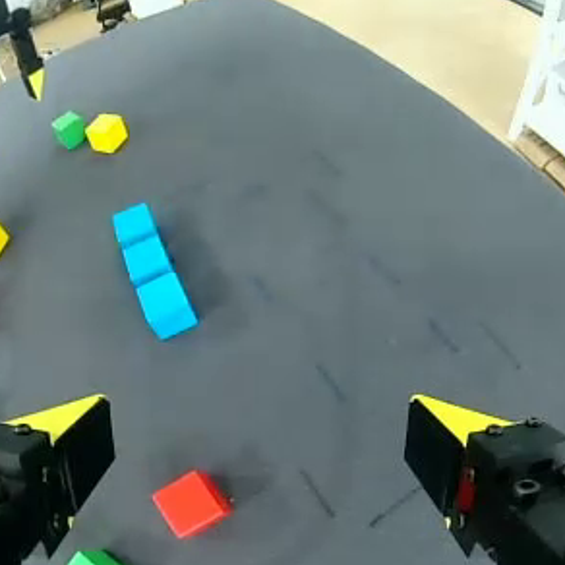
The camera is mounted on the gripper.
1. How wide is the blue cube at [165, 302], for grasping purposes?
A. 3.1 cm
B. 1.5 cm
A
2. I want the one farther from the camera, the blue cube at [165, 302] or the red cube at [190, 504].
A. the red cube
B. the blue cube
B
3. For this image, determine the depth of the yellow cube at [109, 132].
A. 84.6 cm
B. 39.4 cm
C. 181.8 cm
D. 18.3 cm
B
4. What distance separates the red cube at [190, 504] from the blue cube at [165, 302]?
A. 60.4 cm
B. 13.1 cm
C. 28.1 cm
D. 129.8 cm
B
